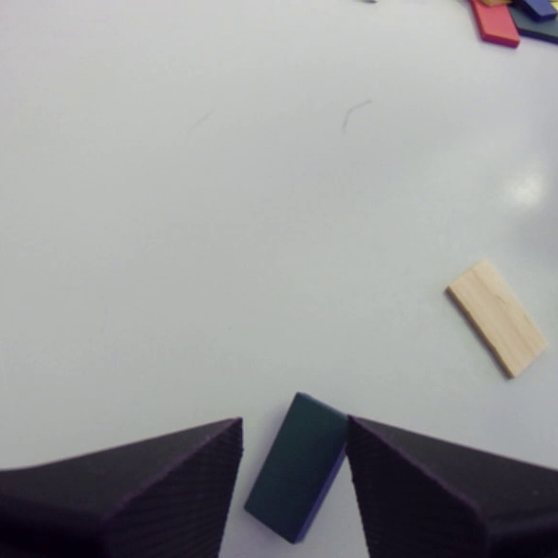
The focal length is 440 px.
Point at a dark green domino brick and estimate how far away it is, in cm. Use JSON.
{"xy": [299, 466], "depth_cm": 12.9}
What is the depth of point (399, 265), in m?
0.150
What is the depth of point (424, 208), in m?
0.155
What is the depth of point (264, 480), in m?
0.132
